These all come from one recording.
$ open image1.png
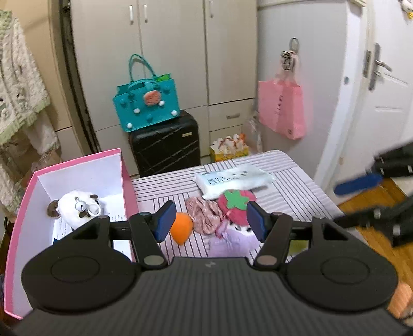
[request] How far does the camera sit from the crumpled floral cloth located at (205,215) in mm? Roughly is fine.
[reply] From where the picture was taken, the crumpled floral cloth located at (205,215) is about 291 millimetres away.
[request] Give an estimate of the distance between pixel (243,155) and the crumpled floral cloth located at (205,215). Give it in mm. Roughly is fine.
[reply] Pixel (243,155) and the crumpled floral cloth located at (205,215) sit about 1079 millimetres from each other.
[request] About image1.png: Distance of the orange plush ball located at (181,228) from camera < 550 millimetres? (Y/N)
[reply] Y
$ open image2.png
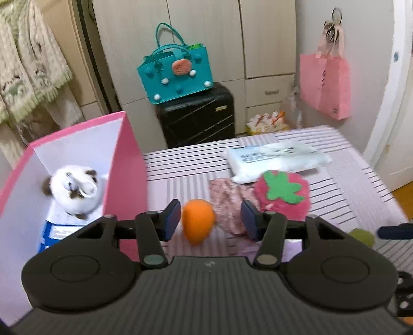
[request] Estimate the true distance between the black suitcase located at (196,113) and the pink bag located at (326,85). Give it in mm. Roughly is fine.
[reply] The segment joining the black suitcase located at (196,113) and the pink bag located at (326,85) has a length of 613 millimetres.
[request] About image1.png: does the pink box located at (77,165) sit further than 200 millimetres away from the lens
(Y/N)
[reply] Y
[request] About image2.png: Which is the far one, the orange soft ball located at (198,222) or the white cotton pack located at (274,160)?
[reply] Measured from the camera, the farther of the orange soft ball located at (198,222) and the white cotton pack located at (274,160) is the white cotton pack.
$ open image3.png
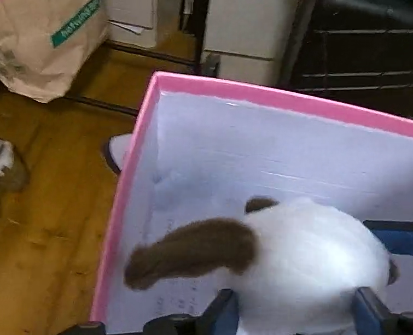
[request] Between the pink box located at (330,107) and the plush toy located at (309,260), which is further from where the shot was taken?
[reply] Of the plush toy located at (309,260) and the pink box located at (330,107), the one sitting further away is the pink box.
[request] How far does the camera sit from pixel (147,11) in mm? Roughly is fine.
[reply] The distance from the camera to pixel (147,11) comes out to 1163 millimetres.
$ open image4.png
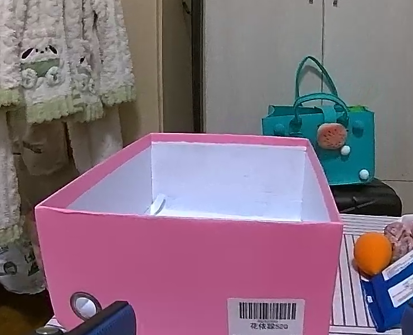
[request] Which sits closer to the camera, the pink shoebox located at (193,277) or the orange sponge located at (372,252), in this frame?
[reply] Between the pink shoebox located at (193,277) and the orange sponge located at (372,252), the one that comes first in depth is the pink shoebox.
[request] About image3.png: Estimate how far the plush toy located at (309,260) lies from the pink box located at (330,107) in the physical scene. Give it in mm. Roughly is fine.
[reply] Measured in 3D, the distance from the pink box located at (330,107) to the plush toy located at (309,260) is 83 millimetres.
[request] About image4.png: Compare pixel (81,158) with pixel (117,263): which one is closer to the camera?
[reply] Comparing pixel (81,158) and pixel (117,263), the smaller distance from the camera belongs to pixel (117,263).
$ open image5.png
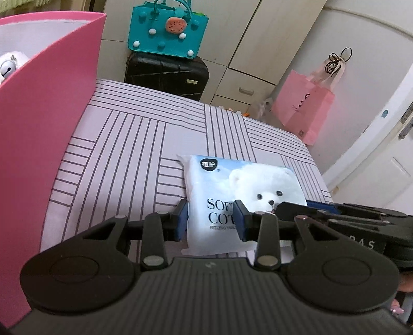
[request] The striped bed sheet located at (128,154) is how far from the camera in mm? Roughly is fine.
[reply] The z-distance from the camera to the striped bed sheet located at (128,154) is 186 millimetres.
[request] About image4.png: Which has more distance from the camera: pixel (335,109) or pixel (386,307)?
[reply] Of pixel (386,307) and pixel (335,109), the more remote from the camera is pixel (335,109).
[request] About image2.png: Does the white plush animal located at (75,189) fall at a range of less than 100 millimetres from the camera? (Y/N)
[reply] N
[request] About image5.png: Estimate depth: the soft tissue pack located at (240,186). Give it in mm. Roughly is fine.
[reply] The distance from the camera to the soft tissue pack located at (240,186) comes out to 185 millimetres.
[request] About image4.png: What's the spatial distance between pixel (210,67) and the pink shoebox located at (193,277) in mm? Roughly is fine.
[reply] As the crow flies, pixel (210,67) to the pink shoebox located at (193,277) is 1046 millimetres.
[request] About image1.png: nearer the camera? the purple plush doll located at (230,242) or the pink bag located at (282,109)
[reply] Between the pink bag located at (282,109) and the purple plush doll located at (230,242), the nearer to the camera turns out to be the purple plush doll.
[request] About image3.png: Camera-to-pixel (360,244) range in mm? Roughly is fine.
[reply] Along the camera's viewing axis, pixel (360,244) is 152 millimetres out.
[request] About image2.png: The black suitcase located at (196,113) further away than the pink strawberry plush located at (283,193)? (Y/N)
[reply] Y
